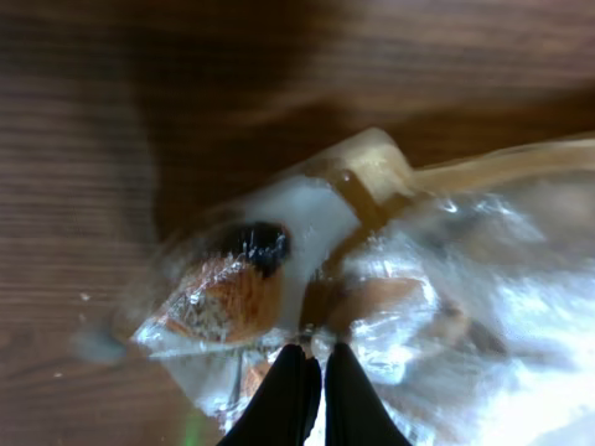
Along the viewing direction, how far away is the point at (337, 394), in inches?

Maybe 2.8 in.

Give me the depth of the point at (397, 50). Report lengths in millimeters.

About 70 mm from the camera.

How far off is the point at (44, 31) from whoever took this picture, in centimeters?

It's 6.7 cm away.

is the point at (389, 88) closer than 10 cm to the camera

yes

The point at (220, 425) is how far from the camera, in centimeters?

The camera is 17.8 cm from the point at (220, 425).

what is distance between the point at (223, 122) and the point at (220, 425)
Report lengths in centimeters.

That's roughly 15.0 cm.

